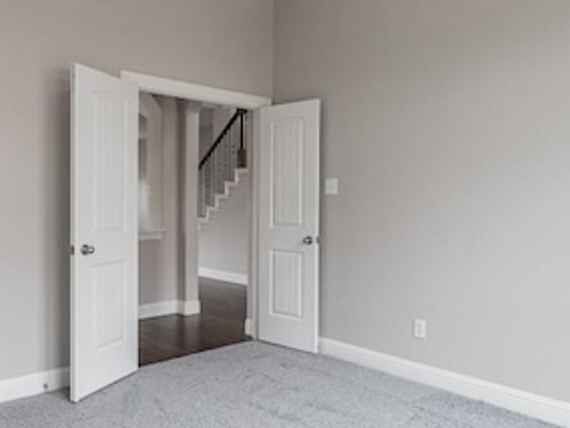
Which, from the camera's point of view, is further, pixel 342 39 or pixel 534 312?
pixel 342 39

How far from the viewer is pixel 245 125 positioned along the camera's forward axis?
853 centimetres

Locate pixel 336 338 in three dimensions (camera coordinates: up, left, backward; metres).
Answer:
(-0.97, -0.39, -4.10)

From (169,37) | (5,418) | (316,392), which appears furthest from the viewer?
(169,37)

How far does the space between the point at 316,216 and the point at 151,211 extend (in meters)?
2.41

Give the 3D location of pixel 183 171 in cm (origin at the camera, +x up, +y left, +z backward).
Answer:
(47, 113, -577)

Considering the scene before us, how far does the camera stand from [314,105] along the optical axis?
4.18 m

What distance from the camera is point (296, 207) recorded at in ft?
14.1

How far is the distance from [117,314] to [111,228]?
0.58m

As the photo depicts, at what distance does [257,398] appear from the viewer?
321 centimetres

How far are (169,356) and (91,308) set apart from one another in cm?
106

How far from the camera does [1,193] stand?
3.07 meters

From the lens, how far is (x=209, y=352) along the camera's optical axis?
416cm

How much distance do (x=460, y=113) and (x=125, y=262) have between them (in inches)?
95.9

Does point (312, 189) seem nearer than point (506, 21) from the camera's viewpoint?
No

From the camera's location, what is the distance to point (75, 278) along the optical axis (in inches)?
122

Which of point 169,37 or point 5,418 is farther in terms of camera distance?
point 169,37

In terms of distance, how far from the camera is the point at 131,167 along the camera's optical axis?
3.60 m

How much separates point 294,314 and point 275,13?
2634 mm

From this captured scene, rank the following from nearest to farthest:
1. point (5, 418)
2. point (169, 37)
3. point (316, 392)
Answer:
1. point (5, 418)
2. point (316, 392)
3. point (169, 37)

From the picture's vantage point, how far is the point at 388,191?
378 cm

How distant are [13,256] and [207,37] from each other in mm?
2228

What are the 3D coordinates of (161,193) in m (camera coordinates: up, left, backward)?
(0.22, 1.37, -5.75)
